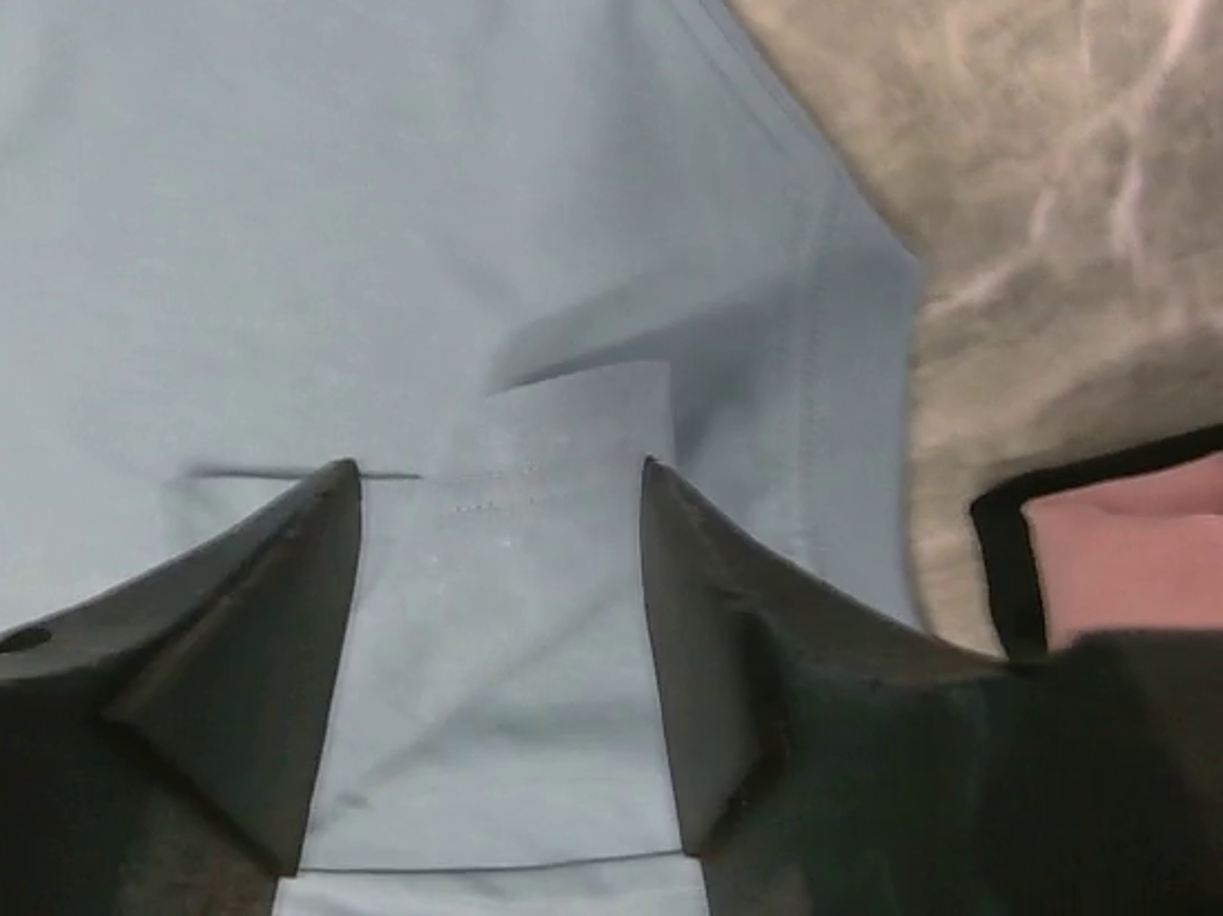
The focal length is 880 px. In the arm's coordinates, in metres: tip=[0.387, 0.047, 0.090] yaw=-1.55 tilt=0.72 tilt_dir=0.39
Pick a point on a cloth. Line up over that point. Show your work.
Cloth: pixel (221, 163)
Spot straight below the gripper: (605, 387)
Offset right in the image ~ -0.109 m
Offset up in the image ~ 0.056 m
Image right, in the arm's axes = (cos(yaw), sin(yaw)) = (cos(-1.55), sin(-1.55)) = (0.021, -1.000)
Image up, in the arm's axes = (-sin(yaw), cos(yaw)) = (1.000, 0.021)
Move = offset right * image right + offset up * image up = -0.109 * (0.021, -1.000) + 0.056 * (1.000, 0.021) = (0.054, 0.110) m
New position = tip + move = (0.387, 0.047) + (0.054, 0.110) = (0.441, 0.157) m
Length of the move = sqrt(0.054**2 + 0.110**2) = 0.123 m
Lined up already (within 0.02 m)? 0.123 >= 0.02, so no
